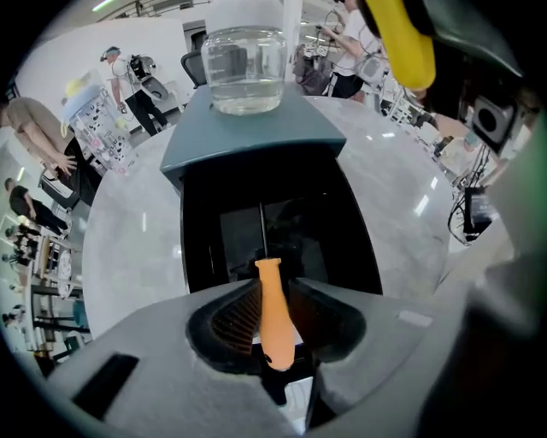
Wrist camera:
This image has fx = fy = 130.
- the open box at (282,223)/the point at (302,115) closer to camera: The point at (302,115).
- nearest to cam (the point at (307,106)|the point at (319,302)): The point at (319,302).
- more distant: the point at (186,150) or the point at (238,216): The point at (238,216).
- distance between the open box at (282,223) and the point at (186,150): 134 mm.
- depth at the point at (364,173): 220 mm.
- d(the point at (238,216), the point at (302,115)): 142 mm.
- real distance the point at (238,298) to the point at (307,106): 196 mm.
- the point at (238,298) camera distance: 76 mm.
